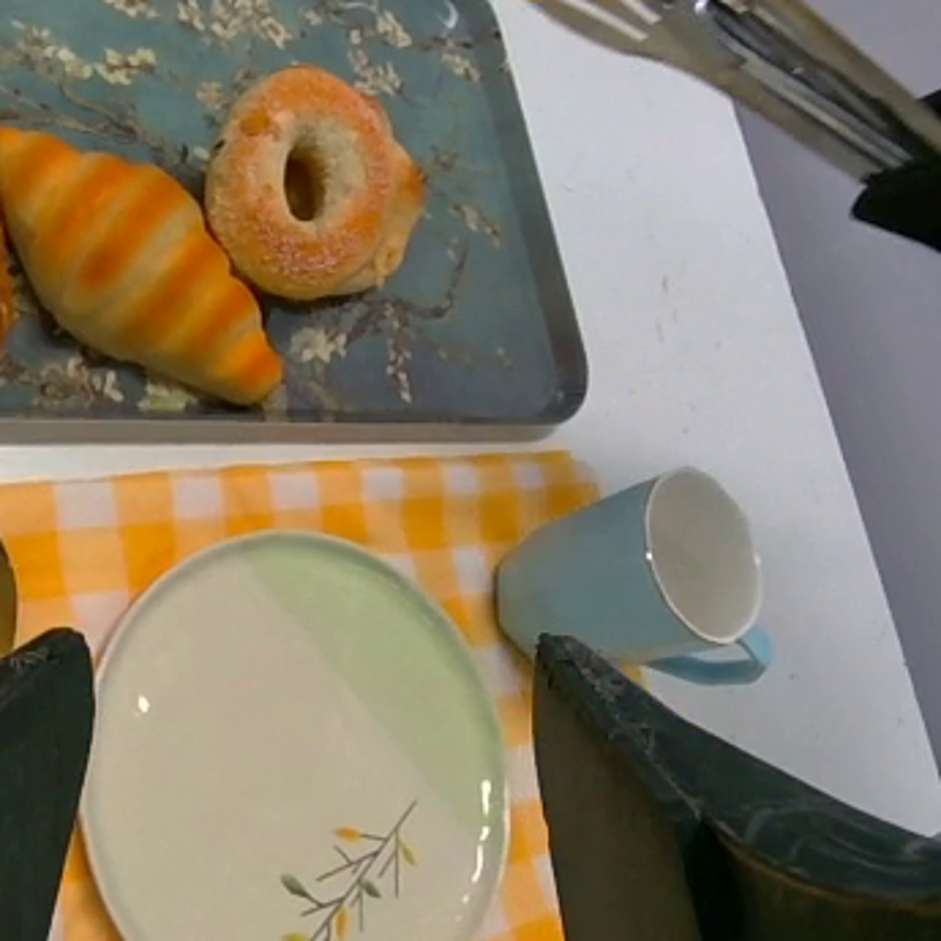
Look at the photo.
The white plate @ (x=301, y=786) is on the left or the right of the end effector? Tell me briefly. My answer: left.
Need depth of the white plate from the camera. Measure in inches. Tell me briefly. Around 17.6 inches.
